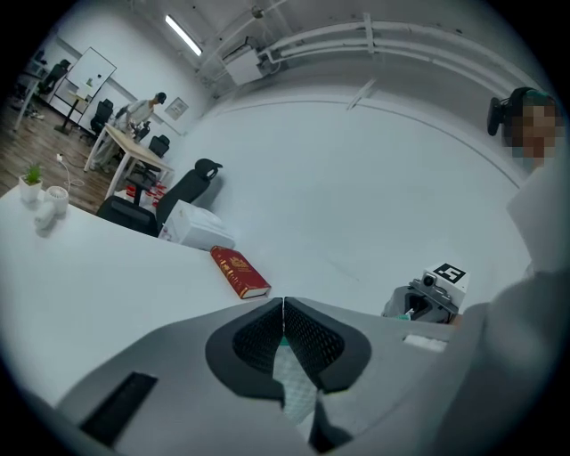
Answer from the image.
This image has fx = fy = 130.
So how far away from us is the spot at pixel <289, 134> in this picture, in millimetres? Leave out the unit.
901
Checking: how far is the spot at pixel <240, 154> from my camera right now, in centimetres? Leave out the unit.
107.9
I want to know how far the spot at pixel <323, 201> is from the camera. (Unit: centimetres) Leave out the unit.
62.7
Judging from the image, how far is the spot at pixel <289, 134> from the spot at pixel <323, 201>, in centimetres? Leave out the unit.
67.2
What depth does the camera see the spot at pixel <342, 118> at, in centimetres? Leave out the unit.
75.0
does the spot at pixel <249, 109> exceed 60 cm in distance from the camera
yep
